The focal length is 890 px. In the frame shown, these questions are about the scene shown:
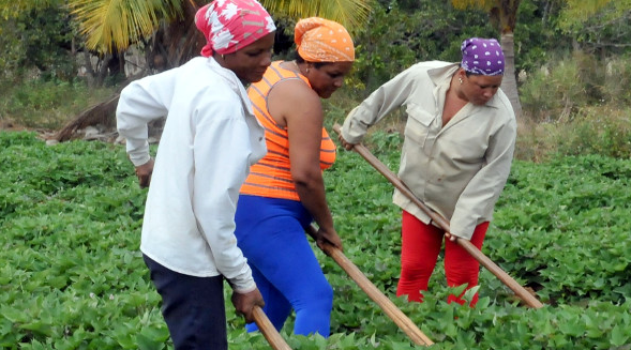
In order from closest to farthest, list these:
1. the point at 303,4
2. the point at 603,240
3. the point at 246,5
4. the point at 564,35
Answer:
the point at 246,5 < the point at 603,240 < the point at 303,4 < the point at 564,35

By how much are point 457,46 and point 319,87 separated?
1808 centimetres

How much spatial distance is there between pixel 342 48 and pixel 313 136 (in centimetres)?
43

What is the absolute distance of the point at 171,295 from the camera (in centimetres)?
292

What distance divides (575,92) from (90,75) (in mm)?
16302

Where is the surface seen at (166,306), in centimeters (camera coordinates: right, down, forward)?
(-49, 44, 296)

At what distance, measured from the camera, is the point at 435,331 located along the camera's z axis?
423 cm

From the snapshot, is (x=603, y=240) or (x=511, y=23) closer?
(x=603, y=240)

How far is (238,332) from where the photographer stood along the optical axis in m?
3.84

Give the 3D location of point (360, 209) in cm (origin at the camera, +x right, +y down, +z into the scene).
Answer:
(43, 33, 860)

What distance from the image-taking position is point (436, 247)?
198 inches

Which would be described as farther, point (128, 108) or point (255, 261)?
point (255, 261)

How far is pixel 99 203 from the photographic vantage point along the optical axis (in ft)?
28.8

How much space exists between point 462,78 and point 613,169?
6761 mm

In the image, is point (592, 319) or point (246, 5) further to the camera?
point (592, 319)

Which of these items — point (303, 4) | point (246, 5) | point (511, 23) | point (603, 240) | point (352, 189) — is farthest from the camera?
point (511, 23)

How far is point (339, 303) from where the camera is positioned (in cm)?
491

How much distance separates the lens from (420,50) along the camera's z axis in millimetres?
22537

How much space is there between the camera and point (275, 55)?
2275 cm

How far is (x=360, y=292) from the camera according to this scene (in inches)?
198

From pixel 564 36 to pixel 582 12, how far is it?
321 inches

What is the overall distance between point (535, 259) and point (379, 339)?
2524 millimetres

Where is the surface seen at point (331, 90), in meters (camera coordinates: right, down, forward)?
(0.07, -0.37, 3.90)
